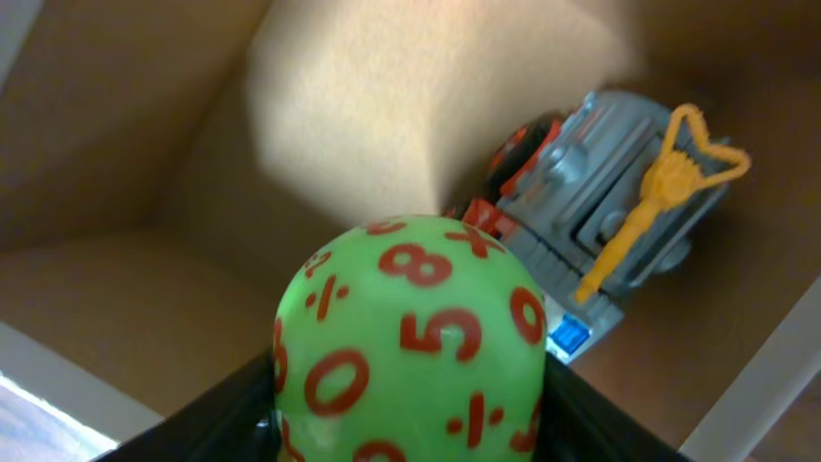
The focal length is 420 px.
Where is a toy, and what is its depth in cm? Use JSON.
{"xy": [412, 322], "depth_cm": 6.9}
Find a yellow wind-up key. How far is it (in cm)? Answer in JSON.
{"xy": [674, 180], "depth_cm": 10.5}
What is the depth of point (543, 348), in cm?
8.0
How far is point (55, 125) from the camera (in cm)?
11.0
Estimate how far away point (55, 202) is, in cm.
12.6
